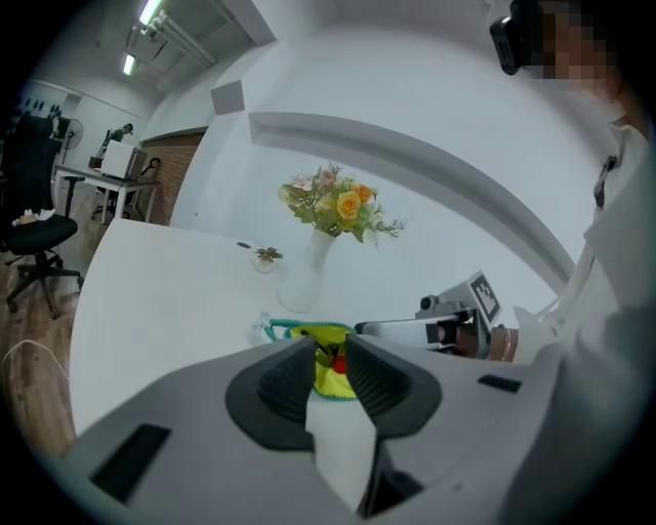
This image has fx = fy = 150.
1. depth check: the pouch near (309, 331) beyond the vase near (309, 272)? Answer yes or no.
No.
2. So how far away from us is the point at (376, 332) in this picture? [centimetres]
The camera is 13.1cm from the point at (376, 332).
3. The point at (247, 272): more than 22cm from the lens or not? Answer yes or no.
Yes.
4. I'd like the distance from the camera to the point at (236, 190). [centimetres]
Looks like 90.7cm.
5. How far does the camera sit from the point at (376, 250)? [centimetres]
About 69.2cm.
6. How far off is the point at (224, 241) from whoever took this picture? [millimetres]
Around 579mm.
